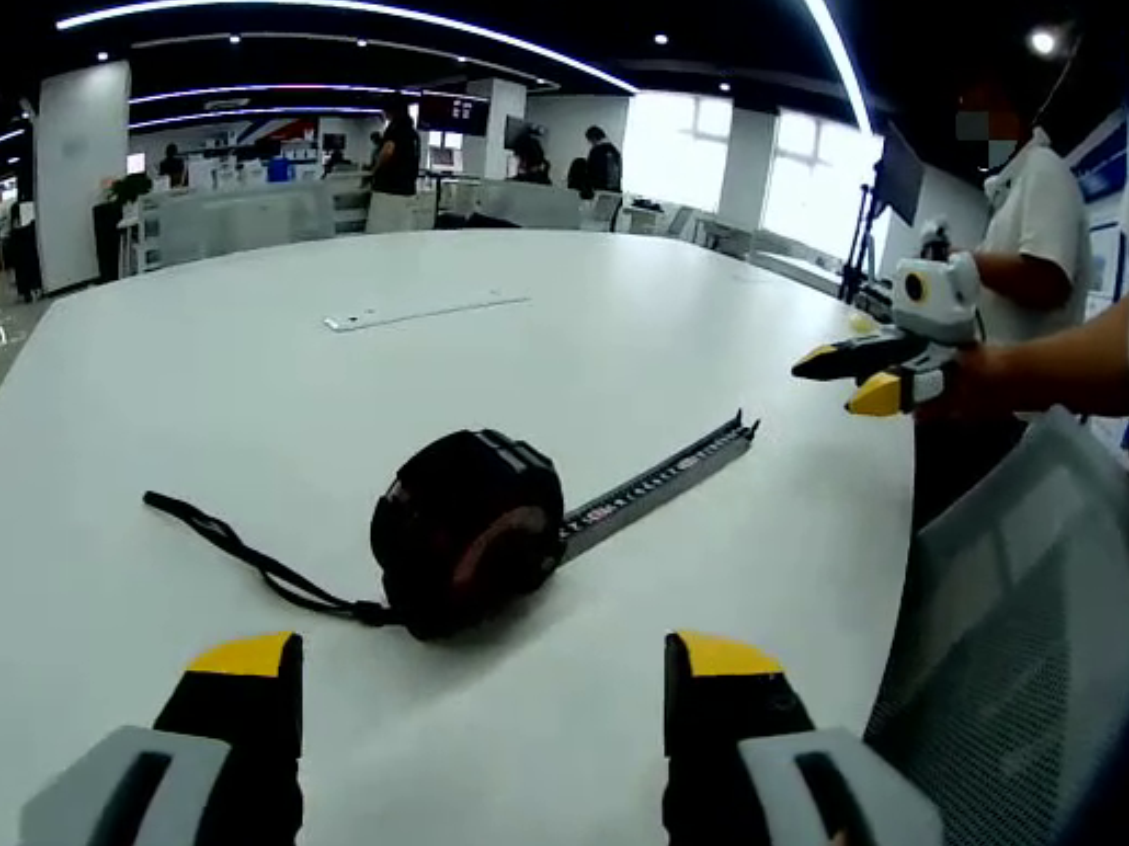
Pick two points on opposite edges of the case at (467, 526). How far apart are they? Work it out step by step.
Physical span ≈ 8.4 cm
Edge pixels: (381, 569), (560, 480)
Apparent span = √((560 − 381)² + (569 − 480)²) = 200 px
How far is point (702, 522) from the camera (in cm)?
28.2
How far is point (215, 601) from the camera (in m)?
0.19
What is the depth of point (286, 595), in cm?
19.7
